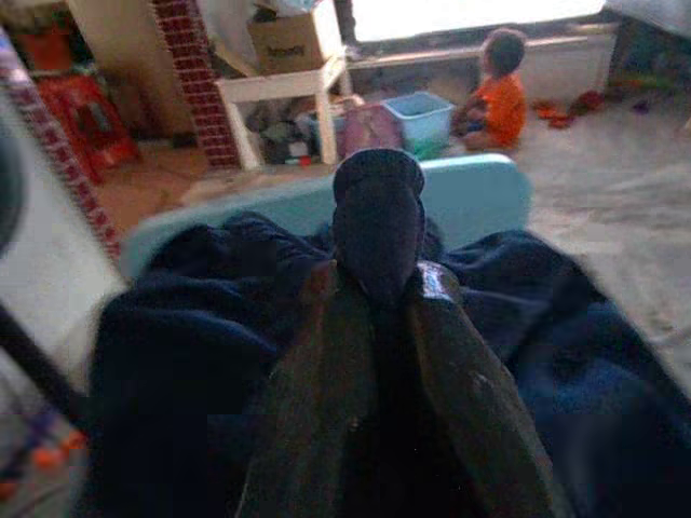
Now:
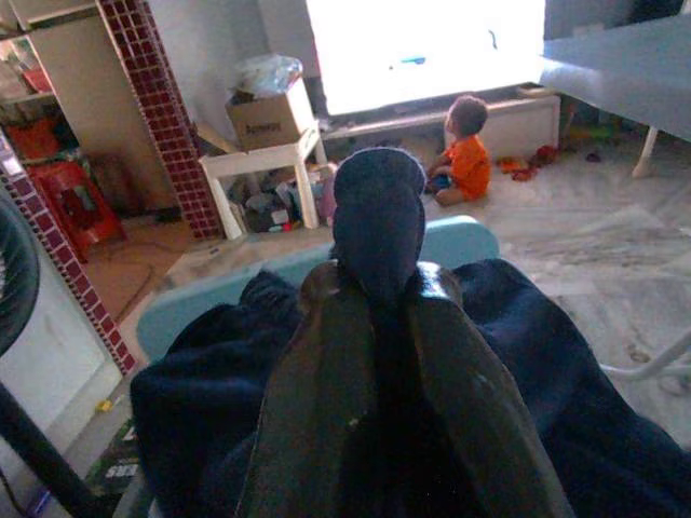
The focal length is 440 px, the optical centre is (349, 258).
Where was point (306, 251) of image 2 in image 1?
[313, 181]
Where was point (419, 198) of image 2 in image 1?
on the gripper
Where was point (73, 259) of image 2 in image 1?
[83, 178]
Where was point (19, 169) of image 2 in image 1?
[25, 78]
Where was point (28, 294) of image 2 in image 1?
[16, 208]
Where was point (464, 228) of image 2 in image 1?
[495, 168]
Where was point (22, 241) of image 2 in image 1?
[7, 150]
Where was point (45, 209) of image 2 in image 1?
[52, 123]
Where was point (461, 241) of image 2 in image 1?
[489, 184]
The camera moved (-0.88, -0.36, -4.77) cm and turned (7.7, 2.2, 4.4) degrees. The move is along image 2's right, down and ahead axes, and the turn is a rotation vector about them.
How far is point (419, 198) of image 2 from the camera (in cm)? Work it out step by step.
Match in image 1: it moves with the camera, so can't triangulate
Depth ≈ 8.7 cm
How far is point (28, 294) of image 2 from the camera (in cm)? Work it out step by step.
Match in image 1: (16, 208)
Lens distortion: small
Corrected for the turn = (16, 208) rotated by (-7.7, -2.2, -4.4) degrees = (-11, 294)
Parallax in x = -11 - 28 = -39 px
Pixels from centre = -11 - 349 = -360 px
Depth = (focal length * move right - pixels from centre * move ahead) / parallax = (440 * (-0.88) - (-360) * (-4.77)) / (-39) = (-387.2 - 1717.2) / (-39) = -2104.4 / (-39) = 54.0 cm
